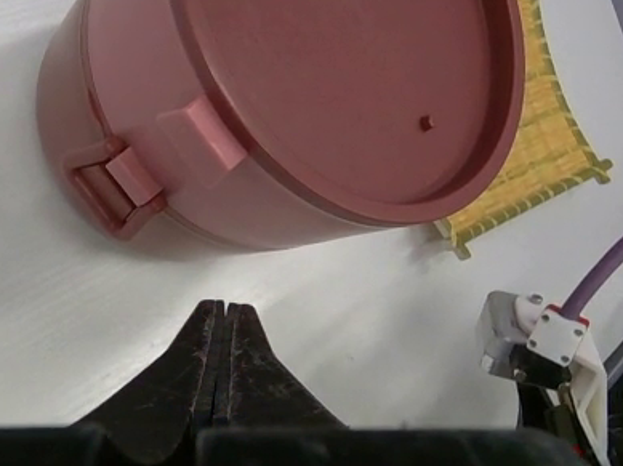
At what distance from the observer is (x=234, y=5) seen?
17.4 centimetres

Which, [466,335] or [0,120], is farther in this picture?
[466,335]

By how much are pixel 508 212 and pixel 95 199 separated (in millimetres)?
345

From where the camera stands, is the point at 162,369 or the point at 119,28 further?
the point at 119,28

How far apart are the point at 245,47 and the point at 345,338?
9.53 inches

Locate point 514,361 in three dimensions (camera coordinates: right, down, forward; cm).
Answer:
(9.2, 5.9, 29.4)

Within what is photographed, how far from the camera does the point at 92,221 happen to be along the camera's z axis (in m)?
0.295

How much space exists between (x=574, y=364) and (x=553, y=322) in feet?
0.099

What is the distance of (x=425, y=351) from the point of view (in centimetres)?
42.4

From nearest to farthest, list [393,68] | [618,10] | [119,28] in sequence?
[119,28], [393,68], [618,10]

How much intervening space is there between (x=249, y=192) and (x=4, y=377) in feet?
0.520

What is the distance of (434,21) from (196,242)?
0.124m

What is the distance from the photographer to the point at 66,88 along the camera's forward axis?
0.746 feet

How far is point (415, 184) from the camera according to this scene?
20.9 centimetres

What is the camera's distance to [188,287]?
1.060 feet

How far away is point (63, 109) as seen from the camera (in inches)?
9.23

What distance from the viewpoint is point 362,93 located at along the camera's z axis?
0.656ft

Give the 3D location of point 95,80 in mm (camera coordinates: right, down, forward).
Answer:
(-71, -50, 201)

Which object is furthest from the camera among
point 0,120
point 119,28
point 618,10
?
point 618,10

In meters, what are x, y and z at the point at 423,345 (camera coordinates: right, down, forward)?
(0.074, 0.074, 0.423)

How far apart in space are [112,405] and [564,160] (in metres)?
0.515

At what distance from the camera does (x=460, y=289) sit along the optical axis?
0.454m

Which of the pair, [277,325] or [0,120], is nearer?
[0,120]
